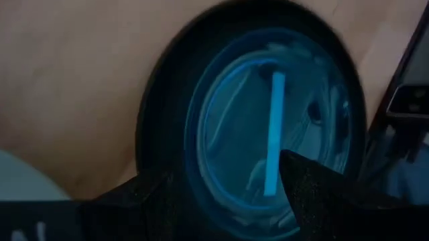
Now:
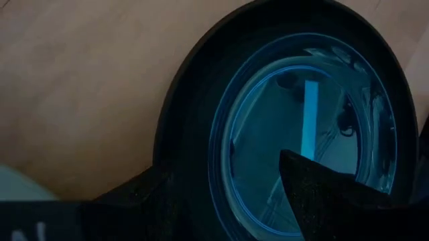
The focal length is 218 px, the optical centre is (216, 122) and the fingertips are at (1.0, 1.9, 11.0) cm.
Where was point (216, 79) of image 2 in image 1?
[191, 71]
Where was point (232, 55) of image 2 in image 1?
[206, 49]
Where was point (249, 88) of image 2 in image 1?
[222, 78]
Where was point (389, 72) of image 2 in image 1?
[344, 64]
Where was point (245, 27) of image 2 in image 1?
[217, 24]
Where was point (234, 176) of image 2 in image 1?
[210, 160]
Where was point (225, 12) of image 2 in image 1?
[197, 11]
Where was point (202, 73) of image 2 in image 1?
[177, 66]
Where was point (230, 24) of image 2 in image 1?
[202, 22]
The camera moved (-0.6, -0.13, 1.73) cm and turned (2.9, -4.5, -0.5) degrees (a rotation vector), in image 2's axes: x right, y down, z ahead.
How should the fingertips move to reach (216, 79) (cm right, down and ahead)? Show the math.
Same point in image 1: (191, 71)
Lens distortion: small
Without the rotation = (191, 71) rotated by (-2.9, 4.5, 0.5) degrees = (209, 83)
Parallax in x = 209 − 216 = -7 px, too small to triangulate
Depth ≈ 13.0 cm
Right of the camera = (x − centre x) × depth ÷ focal length = (216 − 216) × 13.0 ÷ 218 = 0.0 cm
Down from the camera = (y − centre y) × depth ÷ focal length = (79 − 122) × 13.0 ÷ 218 = -2.6 cm
Offset = (right, down, depth) − fingertips = (0.0, -2.6, 13.0) − (1.0, 1.9, 11.0) = (-1.0, -4.5, 2.0) cm
Between the fingers? no
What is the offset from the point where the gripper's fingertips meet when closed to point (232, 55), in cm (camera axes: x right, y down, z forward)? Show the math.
Same point in image 1: (206, 49)
Lens distortion: small
Without the rotation = (206, 49) rotated by (-2.9, 4.5, 0.5) degrees = (224, 61)
Parallax in x = 224 − 232 = -8 px, too small to triangulate
Depth ≈ 13.2 cm
Right of the camera = (x − centre x) × depth ÷ focal length = (232 − 216) × 13.2 ÷ 218 = 1.0 cm
Down from the camera = (y − centre y) × depth ÷ focal length = (55 − 122) × 13.2 ÷ 218 = -4.1 cm
Offset = (right, down, depth) − fingertips = (1.0, -4.1, 13.2) − (1.0, 1.9, 11.0) = (0.0, -6.0, 2.2) cm
Between the fingers? no
